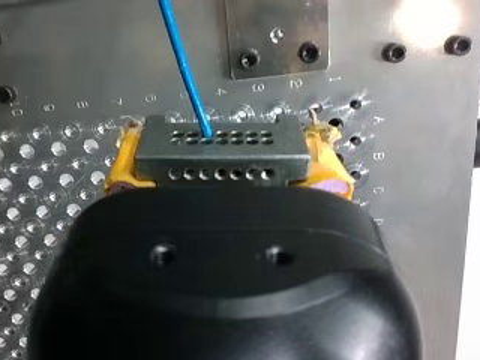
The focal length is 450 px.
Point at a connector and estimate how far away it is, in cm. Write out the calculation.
Position in the image: (224, 147)
Edges: (137, 149), (306, 149)
Span in pixels = 306 - 137 = 169 px
Physical span ≈ 4.8 cm
Depth = focal length * physical span / span in pixels = 450 * 4.8 / 169 = 12.8 cm
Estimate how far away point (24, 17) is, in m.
0.243
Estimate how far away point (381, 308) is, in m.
0.075
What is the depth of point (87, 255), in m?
0.080
